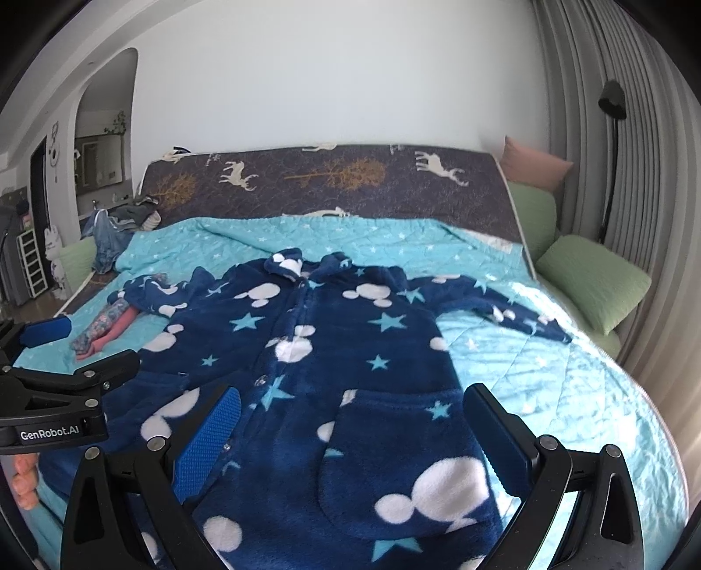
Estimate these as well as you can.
depth of the navy fleece robe near (333,351)
Give it in cm. Digits only.

32.2

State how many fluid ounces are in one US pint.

One US pint contains 16 US fluid ounces.

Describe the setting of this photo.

It is a bedroom-like room with a large bed against a white wall and grey curtains on the right.

Find the distance between the surface at (160,428) and the camera. Give it in cm. Digits only.

18.0

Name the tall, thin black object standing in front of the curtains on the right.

A floor lamp.

Relative to the camera, is the turquoise quilt near (548,351) nearer than the surface at (419,466)? Answer yes or no.

no

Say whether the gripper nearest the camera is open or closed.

It is open.

